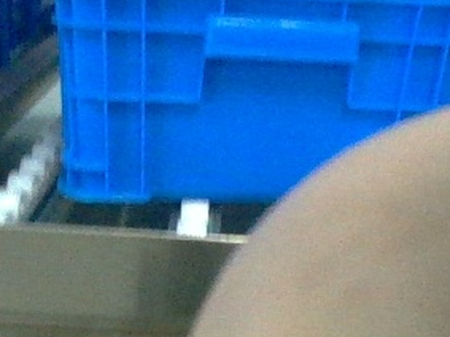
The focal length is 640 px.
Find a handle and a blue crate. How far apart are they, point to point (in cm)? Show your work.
Handle: at (280, 40), depth ≈ 43.6 cm
Blue crate: at (228, 61), depth ≈ 45.5 cm
Difference in the image plane ≈ 3.7 cm
Depth difference = 45.5 - 43.6 = 1.9 cm
Straight-line distance = √(difference in the image plane² + depth difference²) = √(3.7² + 1.9²) = 4.2 cm
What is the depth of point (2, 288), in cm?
42.1
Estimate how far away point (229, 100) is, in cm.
46.8
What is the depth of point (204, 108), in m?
0.47
